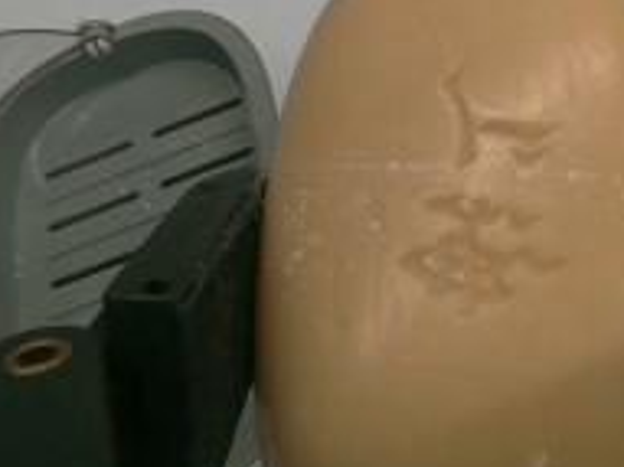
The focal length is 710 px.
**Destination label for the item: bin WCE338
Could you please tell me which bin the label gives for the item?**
The label gives bin WCE338 for the item.

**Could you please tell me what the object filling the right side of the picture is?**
It appears to be a bar of soap with characters pressed into its surface.

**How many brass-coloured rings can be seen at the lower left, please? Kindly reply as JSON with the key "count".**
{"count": 1}

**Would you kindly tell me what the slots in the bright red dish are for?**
The dish is grey, not red.

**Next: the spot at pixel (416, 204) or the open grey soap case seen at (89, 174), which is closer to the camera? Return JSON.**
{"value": "spot at pixel (416, 204)"}

